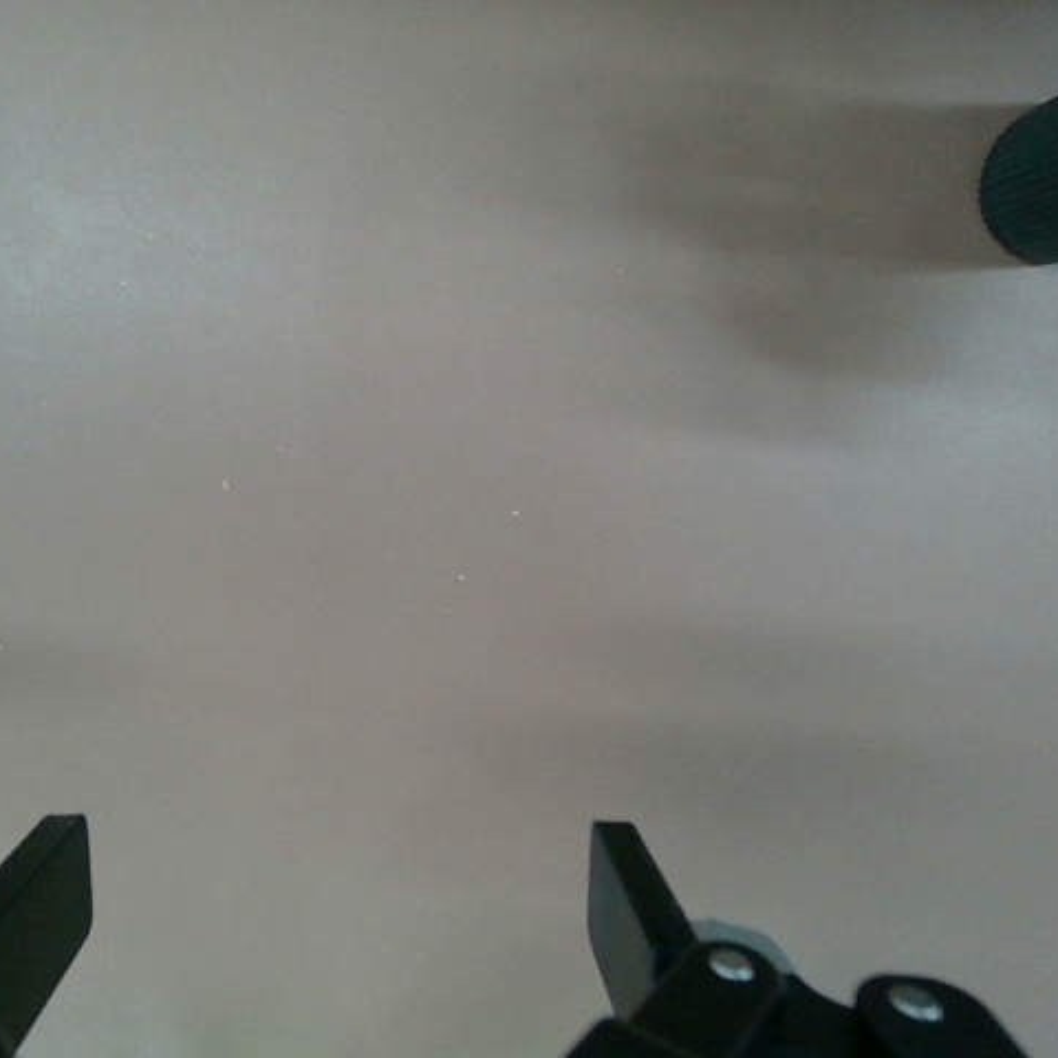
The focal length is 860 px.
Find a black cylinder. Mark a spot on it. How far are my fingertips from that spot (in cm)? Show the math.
Where the fingertips would meet: at (348, 843), depth ~ 16.4 cm
Black cylinder: at (1043, 175), depth ~ 45.6 cm
Ahead = object depth - fingertip depth = 45.6 - 16.4 = 29.2 cm
Right of the fingertips ~ 35.5 cm
Down from the fingertips ~ -25.2 cm
Straight-line distance = sqrt(ahead**2 + right**2 + down**2) = sqrt(29.2**2 + 35.5**2 + (-25.2)**2) = 52.4 cm
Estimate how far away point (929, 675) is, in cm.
57.3
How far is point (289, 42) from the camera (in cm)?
51.7
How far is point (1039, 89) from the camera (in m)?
0.511
